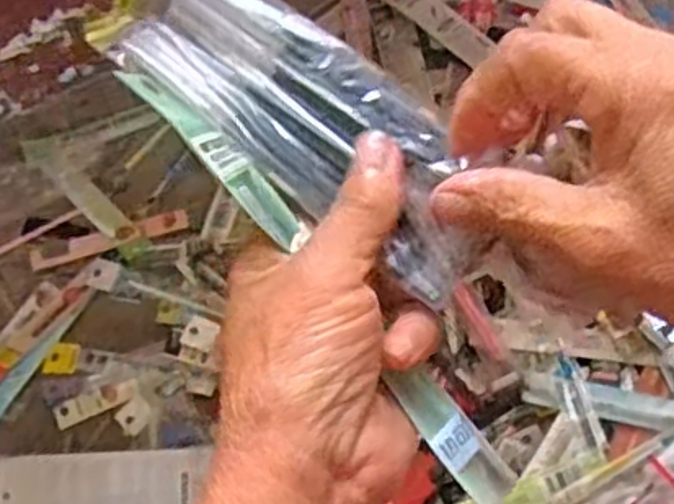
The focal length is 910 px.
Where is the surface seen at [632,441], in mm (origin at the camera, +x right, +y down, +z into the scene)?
(231, 148, 693)

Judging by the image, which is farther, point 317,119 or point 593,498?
point 593,498

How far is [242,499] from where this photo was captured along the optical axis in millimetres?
241

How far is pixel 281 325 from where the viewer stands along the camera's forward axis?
254mm

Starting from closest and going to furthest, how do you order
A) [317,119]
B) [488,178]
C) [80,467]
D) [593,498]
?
[488,178]
[317,119]
[593,498]
[80,467]

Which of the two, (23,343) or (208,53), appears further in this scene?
(23,343)

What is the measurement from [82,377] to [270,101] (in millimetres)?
544

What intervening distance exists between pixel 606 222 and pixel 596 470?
47.9cm

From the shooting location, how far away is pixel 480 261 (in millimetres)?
291

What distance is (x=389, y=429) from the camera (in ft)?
0.875

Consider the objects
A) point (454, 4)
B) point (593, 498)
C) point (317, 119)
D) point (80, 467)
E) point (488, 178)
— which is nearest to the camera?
point (488, 178)

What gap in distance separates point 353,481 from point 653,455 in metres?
0.483

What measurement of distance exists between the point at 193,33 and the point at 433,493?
46.2 cm

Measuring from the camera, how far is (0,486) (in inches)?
29.57

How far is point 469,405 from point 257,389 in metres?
0.483

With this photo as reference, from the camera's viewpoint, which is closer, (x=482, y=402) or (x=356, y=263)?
(x=356, y=263)

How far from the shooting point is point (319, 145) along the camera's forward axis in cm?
30.0

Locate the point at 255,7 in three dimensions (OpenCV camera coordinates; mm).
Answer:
(-27, -82, 311)

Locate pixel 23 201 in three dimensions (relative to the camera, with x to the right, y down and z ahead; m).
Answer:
(-0.297, -0.047, 0.889)

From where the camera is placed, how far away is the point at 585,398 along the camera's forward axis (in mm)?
680

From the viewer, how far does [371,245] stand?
0.267 meters

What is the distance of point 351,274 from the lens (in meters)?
0.261

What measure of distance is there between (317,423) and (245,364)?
0.027 m
